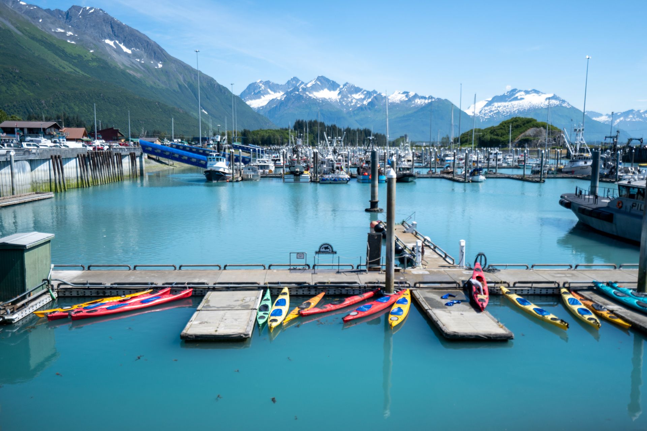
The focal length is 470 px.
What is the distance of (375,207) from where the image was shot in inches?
1969

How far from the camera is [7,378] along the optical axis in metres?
14.3

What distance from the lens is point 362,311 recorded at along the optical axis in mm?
17938

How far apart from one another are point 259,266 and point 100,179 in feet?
211

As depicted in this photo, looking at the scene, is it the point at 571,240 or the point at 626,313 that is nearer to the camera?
the point at 626,313

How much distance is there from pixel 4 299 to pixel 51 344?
9.58 feet

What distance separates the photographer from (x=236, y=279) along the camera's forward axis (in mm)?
20484

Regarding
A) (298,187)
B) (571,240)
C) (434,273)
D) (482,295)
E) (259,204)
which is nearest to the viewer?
(482,295)

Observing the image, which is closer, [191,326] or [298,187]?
[191,326]

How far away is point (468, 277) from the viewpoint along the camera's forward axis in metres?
20.8

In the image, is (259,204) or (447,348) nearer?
(447,348)

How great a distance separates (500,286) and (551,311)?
2.13 metres

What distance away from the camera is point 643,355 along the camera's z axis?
610 inches

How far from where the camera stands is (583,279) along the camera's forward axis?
67.4ft

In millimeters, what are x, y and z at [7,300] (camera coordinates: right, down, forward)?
(-11661, 3144, 17297)

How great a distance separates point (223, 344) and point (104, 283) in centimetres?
704

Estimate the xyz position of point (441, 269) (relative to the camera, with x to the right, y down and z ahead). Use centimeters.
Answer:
(561, 259, 2231)

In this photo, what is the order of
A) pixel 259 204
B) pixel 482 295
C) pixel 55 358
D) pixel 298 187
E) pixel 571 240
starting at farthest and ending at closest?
pixel 298 187, pixel 259 204, pixel 571 240, pixel 482 295, pixel 55 358

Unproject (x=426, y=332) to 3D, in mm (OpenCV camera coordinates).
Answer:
(3747, 4264, 17094)

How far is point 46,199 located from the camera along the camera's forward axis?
56.5m

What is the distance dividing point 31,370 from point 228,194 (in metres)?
54.8

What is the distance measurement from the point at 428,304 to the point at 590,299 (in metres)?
6.59

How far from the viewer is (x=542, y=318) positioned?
57.3ft
